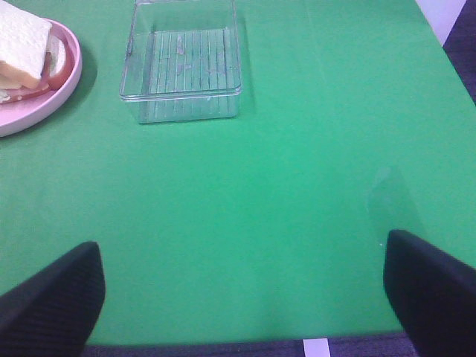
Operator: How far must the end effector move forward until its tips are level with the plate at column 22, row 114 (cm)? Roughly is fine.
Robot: 31 cm
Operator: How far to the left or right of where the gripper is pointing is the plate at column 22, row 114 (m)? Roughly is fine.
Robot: 0.23 m left
